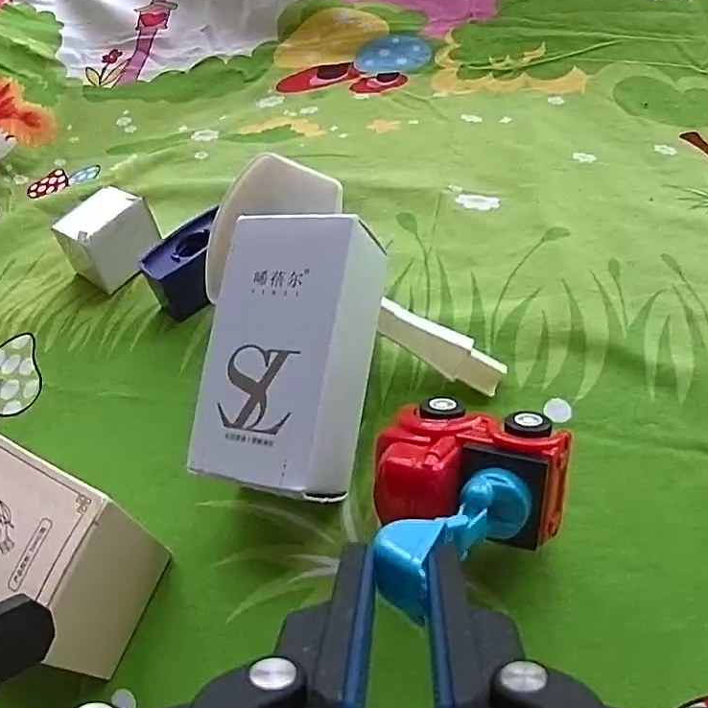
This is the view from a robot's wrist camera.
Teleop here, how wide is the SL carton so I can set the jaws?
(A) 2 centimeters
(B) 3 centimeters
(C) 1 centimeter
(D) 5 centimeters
(D)
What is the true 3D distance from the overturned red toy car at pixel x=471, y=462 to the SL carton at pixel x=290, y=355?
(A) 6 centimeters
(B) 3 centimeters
(A)
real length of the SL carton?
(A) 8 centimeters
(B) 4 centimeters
(A)
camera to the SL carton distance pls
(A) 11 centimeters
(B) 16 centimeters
(B)
